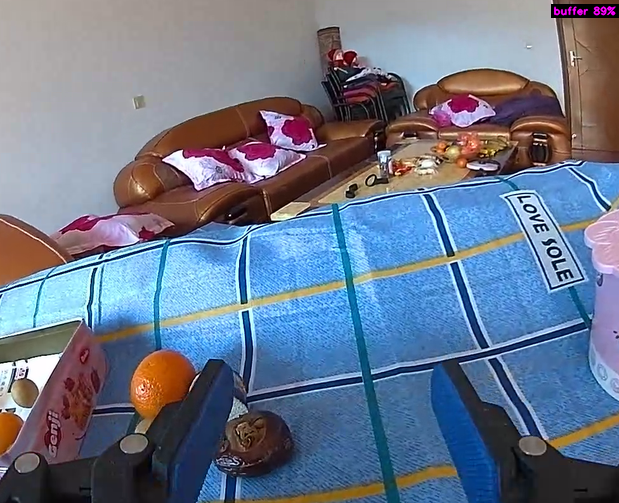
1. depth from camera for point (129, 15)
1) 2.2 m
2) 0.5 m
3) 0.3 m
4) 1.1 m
1) 2.2 m
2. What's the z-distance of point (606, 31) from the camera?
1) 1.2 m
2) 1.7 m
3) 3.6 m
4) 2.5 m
4) 2.5 m
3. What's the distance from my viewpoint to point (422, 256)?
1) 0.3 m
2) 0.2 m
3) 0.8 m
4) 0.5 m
1) 0.3 m
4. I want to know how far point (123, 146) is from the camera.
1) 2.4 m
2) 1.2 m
1) 2.4 m
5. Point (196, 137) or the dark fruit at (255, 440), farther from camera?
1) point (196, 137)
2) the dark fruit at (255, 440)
1) point (196, 137)
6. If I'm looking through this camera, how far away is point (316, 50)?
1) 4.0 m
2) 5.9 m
1) 4.0 m
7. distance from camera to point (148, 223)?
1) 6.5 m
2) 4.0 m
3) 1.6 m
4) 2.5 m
3) 1.6 m
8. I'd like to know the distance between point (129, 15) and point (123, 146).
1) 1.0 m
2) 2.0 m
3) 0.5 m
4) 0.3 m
1) 1.0 m
